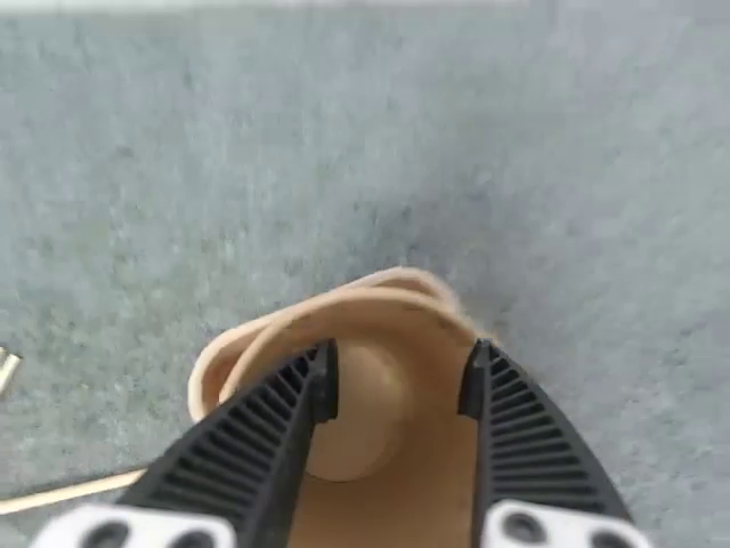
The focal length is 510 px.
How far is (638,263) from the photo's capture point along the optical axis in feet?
1.088

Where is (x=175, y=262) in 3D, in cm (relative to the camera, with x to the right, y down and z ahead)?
(-11.4, -0.7, 29.2)

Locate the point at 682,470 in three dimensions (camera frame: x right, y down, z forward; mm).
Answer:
(182, 117, 306)

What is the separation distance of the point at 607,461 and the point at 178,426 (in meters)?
0.243

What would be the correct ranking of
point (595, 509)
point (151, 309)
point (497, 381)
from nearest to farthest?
point (595, 509)
point (497, 381)
point (151, 309)

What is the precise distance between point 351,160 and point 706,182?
0.242 meters

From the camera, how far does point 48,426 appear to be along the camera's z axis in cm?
26.5

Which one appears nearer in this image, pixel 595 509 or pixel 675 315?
pixel 595 509

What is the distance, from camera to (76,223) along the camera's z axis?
0.949ft

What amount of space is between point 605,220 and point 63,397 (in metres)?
0.334

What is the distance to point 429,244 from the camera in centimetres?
31.5

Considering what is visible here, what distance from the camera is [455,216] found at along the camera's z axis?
322mm

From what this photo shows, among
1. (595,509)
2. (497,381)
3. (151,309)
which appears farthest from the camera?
(151,309)

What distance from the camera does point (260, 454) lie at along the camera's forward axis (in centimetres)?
9.3

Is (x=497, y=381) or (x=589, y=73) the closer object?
(x=497, y=381)

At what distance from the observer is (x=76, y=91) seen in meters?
0.305

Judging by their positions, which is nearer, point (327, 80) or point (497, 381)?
point (497, 381)

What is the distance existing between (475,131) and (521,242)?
7.9 cm

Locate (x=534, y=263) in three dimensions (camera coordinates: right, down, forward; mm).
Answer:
(99, -7, 322)

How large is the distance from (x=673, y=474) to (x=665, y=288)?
4.44 inches

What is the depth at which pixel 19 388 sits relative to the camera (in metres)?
0.267

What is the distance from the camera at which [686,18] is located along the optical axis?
0.378 meters

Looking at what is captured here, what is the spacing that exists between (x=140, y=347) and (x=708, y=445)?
0.337 meters
